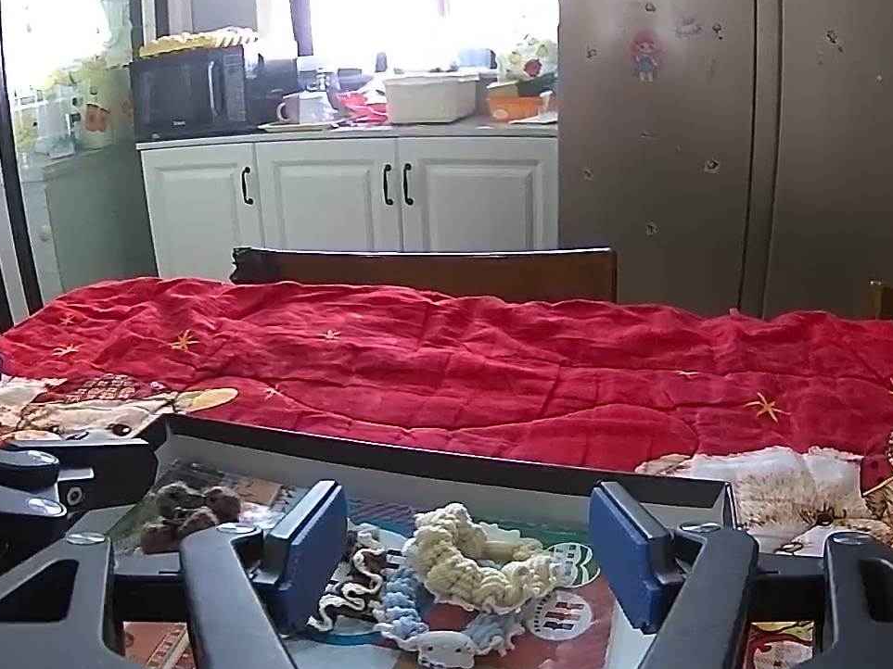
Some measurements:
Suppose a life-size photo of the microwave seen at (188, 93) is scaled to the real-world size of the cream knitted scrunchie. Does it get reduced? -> yes
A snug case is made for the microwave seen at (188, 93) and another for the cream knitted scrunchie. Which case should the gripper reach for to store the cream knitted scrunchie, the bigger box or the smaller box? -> the smaller box
